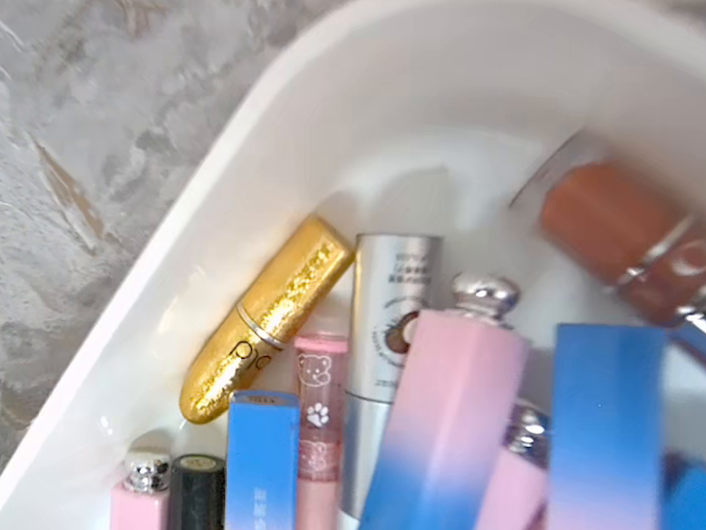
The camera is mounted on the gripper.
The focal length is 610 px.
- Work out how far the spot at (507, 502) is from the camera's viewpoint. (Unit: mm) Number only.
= 168
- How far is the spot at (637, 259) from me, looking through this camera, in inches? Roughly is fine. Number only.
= 6
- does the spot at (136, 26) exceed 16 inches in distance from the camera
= Nope
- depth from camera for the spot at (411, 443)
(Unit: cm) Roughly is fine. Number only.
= 16
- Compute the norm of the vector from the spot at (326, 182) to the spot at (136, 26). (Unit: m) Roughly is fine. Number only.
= 0.10
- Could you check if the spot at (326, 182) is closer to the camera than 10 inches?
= Yep
